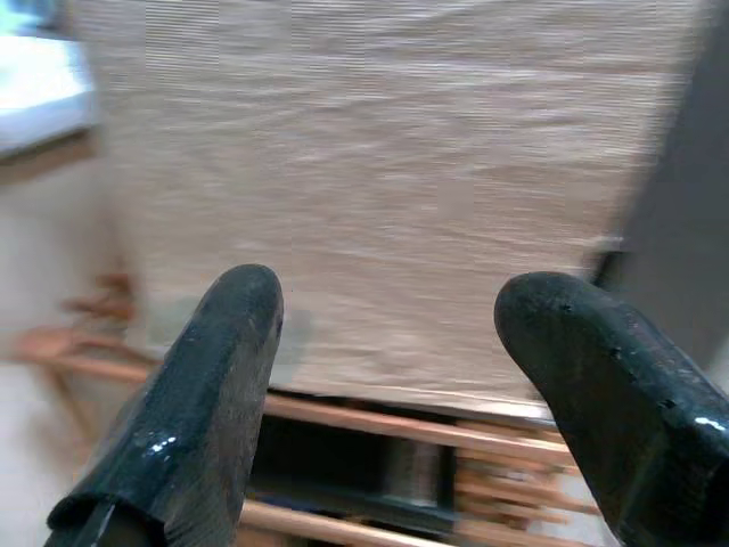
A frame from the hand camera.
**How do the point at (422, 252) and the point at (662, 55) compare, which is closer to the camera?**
The point at (662, 55).

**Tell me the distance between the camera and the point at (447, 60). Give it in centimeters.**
20.6 cm.

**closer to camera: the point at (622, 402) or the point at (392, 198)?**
The point at (622, 402).

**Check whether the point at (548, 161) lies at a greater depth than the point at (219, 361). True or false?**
True.

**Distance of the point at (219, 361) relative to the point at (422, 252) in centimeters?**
20.5 cm.

